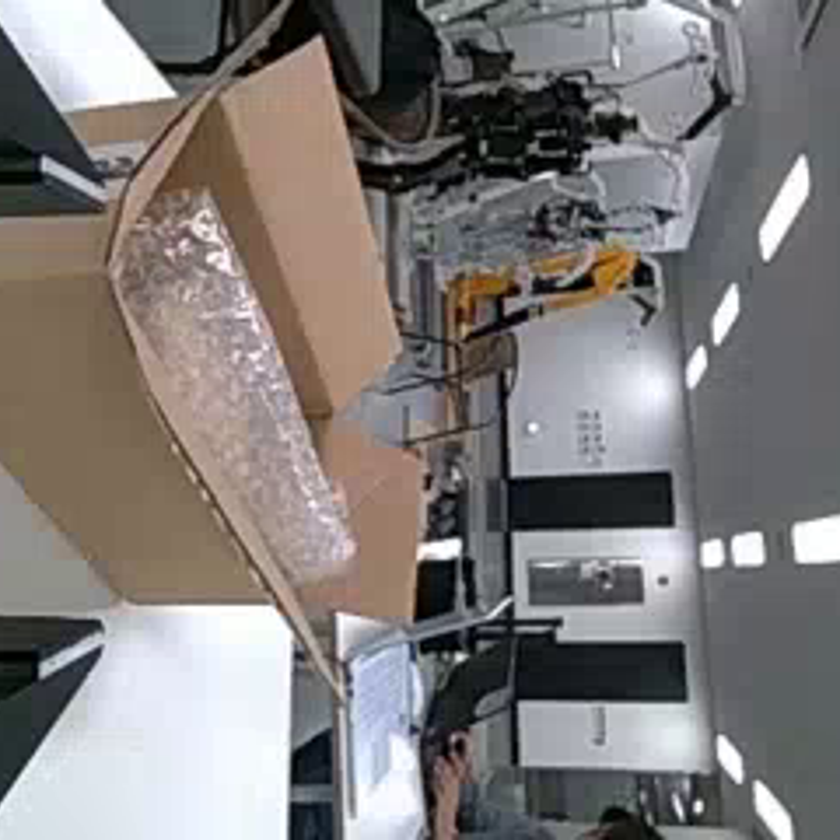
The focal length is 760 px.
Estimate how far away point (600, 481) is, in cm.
847.9
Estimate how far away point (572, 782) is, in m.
8.543
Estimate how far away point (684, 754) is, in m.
8.250
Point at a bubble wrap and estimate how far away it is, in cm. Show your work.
Position in the image: (187, 292)
Opposite edges: (196, 409), (285, 367)
Apparent span = sqrt((285 - 196)**2 + (409 - 367)**2) = 98 px
Real span ~ 4.1 cm
Depth = focal length * real span / apparent span = 760 * 4.1 / 98 = 31.8 cm
